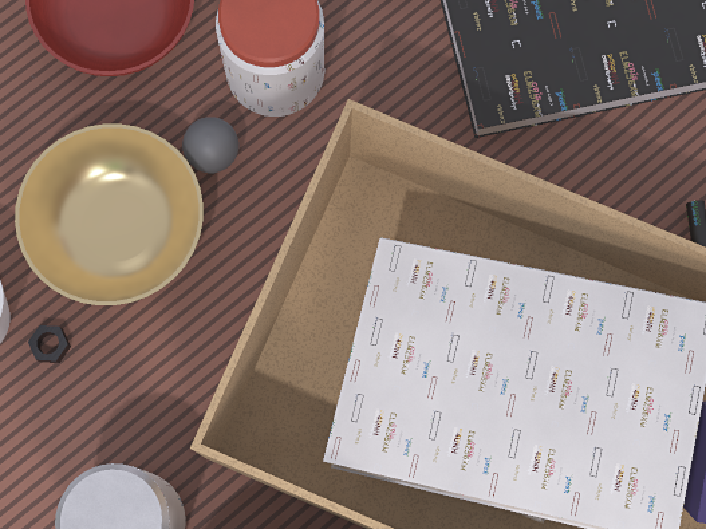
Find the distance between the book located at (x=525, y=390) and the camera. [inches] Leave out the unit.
35.0
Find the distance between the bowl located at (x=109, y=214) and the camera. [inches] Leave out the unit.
40.1
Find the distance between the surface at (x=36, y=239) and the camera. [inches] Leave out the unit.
39.0
